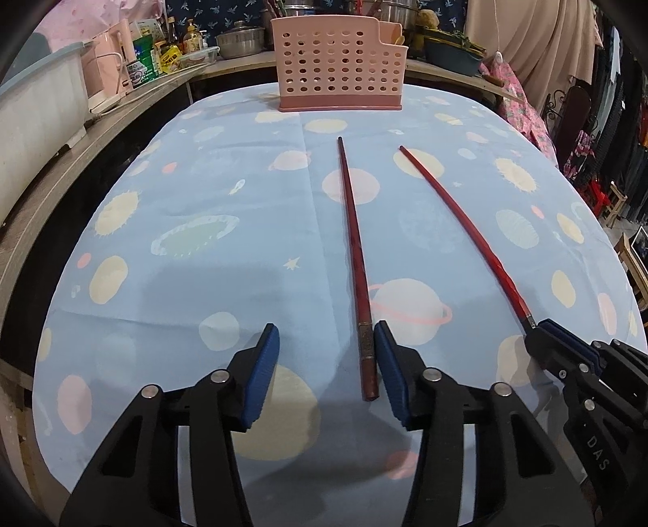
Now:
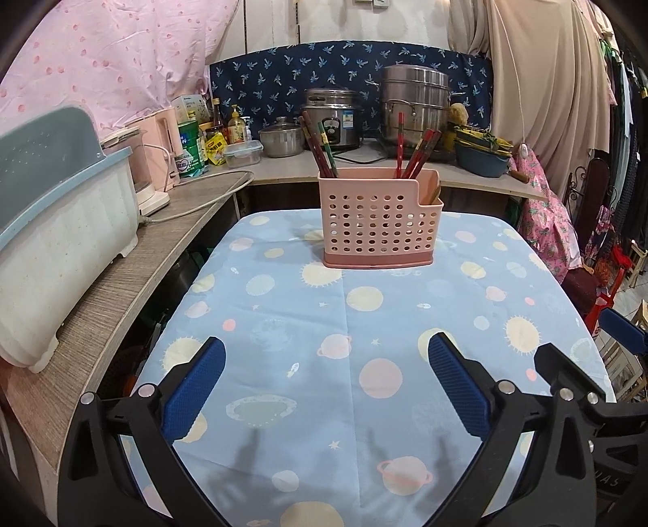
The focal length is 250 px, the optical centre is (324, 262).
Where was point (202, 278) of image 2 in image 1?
[148, 146]
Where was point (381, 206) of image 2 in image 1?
[339, 40]
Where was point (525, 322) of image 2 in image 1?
[515, 166]
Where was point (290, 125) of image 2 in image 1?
[249, 27]
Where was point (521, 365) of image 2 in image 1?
[522, 200]
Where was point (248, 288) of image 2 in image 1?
[195, 138]
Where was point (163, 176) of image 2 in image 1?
[115, 83]
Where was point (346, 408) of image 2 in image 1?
[306, 216]
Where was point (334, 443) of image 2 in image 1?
[292, 262]
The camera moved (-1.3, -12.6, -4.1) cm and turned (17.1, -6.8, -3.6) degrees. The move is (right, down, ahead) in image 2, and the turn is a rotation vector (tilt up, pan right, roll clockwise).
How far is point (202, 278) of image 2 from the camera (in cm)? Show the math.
Same point in image 1: (148, 146)
Lens distortion: too large to triangulate
Estimated depth ≈ 39.2 cm
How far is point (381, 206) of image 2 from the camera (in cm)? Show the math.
Same point in image 1: (339, 40)
Lens distortion: too large to triangulate
Estimated depth ≈ 33.4 cm
